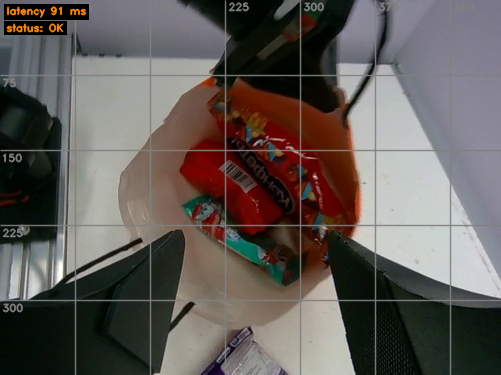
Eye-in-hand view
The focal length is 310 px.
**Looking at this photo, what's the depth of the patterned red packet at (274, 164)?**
Approximately 29 cm.

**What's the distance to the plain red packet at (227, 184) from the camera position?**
36 cm, roughly.

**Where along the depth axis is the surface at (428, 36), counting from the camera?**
Approximately 69 cm.

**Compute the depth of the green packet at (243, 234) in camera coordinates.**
It's 36 cm away.

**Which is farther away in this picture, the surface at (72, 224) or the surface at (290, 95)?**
Looks like the surface at (72, 224).

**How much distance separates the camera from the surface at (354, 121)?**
Its depth is about 65 cm.

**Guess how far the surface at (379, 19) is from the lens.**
The surface at (379, 19) sits about 68 cm away.

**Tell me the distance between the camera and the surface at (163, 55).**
That's 65 cm.

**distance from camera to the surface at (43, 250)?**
40 cm.

